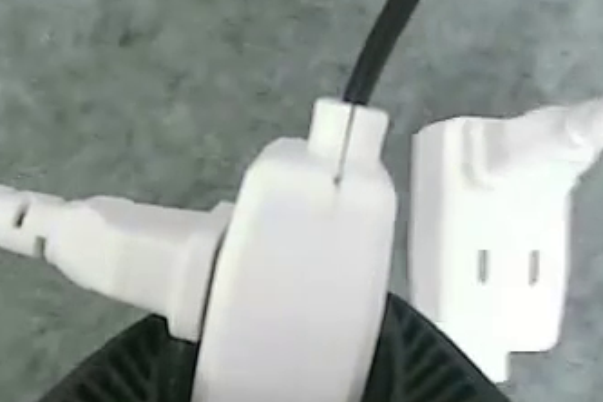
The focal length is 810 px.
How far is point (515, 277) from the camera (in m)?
0.174
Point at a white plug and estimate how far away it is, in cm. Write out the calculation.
Pixel: (495, 181)
Endpoints: (413, 167), (568, 240)
Apparent span = √((568 − 413)² + (240 − 167)²) = 171 px
Physical span ≈ 3.7 cm
Distance = focal length × physical span / apparent span = 810 × 3.7 / 171 = 17.5 cm
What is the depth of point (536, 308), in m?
0.175
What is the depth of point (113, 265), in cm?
12.0
